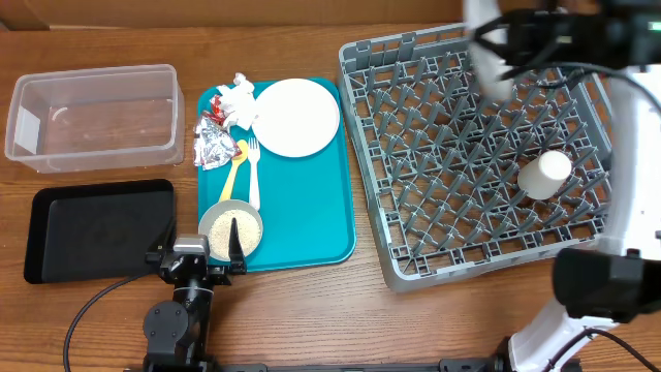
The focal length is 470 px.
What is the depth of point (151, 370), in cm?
64.0
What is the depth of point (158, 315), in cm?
59.4
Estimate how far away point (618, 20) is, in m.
0.445
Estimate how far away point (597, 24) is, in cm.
47.5
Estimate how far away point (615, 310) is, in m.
0.495
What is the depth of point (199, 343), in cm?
65.9
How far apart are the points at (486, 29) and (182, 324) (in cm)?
55.3
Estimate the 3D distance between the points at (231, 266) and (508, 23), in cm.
51.3
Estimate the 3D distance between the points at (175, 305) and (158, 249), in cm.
13.0
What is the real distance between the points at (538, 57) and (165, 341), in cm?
57.6
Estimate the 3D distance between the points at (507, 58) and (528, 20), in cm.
4.9
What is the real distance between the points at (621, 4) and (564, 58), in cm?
8.6
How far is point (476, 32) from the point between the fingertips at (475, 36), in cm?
0.8
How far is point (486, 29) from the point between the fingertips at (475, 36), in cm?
2.5
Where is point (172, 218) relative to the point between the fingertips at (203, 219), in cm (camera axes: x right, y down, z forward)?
-4.7, -0.2, -1.0
